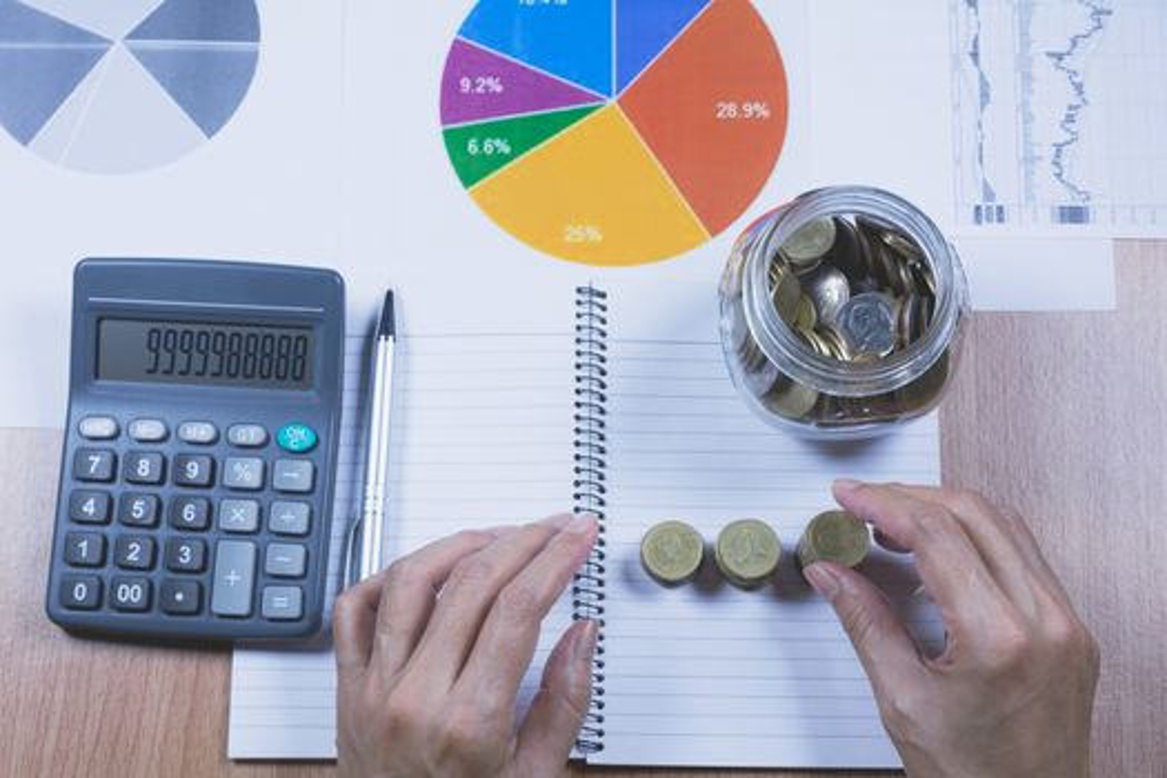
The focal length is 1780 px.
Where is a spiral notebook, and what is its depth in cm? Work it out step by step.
Pixel: (636, 472)
Opposite edges: (356, 412), (936, 645)
Span in the image = sqrt((936 - 356)**2 + (645 - 412)**2) = 625 px
Actual span ~ 25.1 cm
Distance from the camera = focal length * actual span / span in the image = 1780 * 25.1 / 625 = 71.5 cm
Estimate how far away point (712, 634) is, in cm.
70.4
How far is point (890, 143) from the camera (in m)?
0.741
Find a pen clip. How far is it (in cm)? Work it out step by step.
Pixel: (350, 554)
Opposite edges: (347, 587), (354, 519)
Span in the image = sqrt((354 - 347)**2 + (587 - 519)**2) = 68 px
Actual span ~ 2.7 cm
Distance from the camera = focal length * actual span / span in the image = 1780 * 2.7 / 68 = 70.7 cm
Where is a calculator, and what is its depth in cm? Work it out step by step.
Pixel: (198, 452)
Opposite edges: (176, 639), (221, 265)
Span in the image = sqrt((221 - 176)**2 + (639 - 265)**2) = 377 px
Actual span ~ 14.8 cm
Distance from the camera = focal length * actual span / span in the image = 1780 * 14.8 / 377 = 69.9 cm
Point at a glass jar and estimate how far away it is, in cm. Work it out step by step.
Pixel: (843, 314)
Opposite edges: (781, 427), (903, 201)
Span in the image = sqrt((903 - 781)**2 + (427 - 201)**2) = 257 px
Actual span ~ 9.7 cm
Distance from the camera = focal length * actual span / span in the image = 1780 * 9.7 / 257 = 67.2 cm
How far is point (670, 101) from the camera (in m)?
0.744
